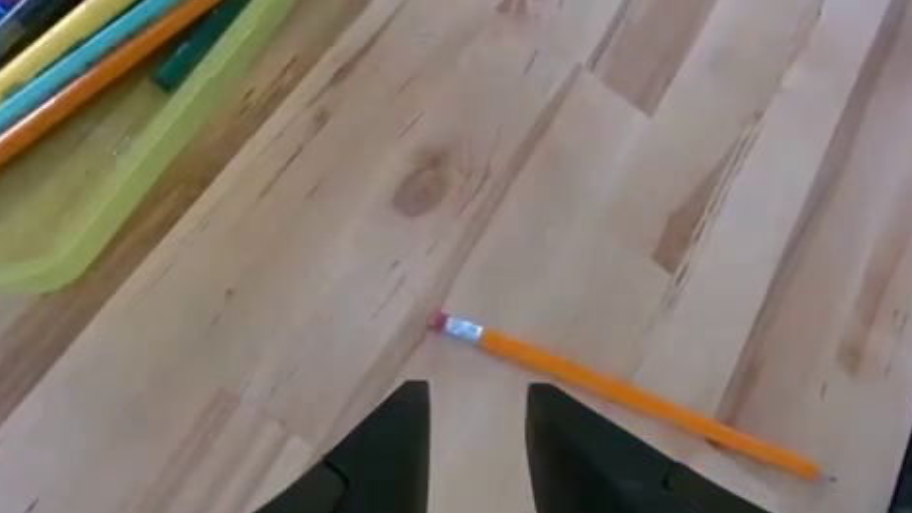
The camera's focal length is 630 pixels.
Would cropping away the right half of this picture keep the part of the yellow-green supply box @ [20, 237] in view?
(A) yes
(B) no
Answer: A
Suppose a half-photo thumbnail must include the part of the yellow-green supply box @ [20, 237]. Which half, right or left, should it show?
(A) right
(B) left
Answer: B
